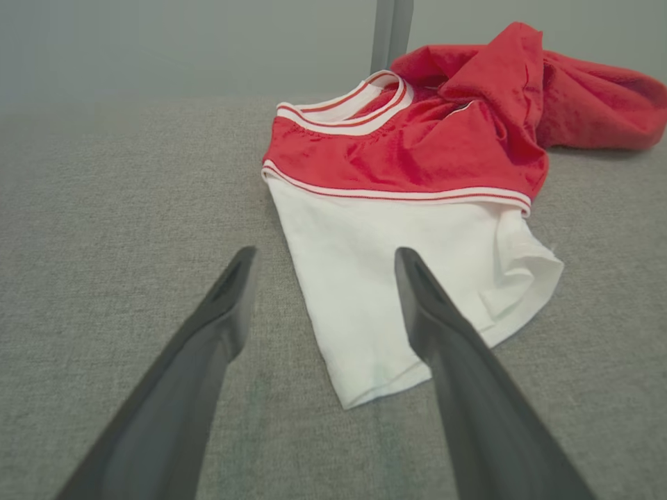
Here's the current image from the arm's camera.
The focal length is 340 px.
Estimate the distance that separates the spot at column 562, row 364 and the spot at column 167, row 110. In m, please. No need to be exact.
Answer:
Approximately 0.34 metres.
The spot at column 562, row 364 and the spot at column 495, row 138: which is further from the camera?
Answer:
That would be the spot at column 495, row 138.
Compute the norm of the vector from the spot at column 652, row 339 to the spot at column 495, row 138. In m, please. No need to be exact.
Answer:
That's roughly 0.14 metres.
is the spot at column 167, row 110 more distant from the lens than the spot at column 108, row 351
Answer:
yes
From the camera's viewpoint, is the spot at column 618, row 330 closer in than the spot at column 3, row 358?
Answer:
no
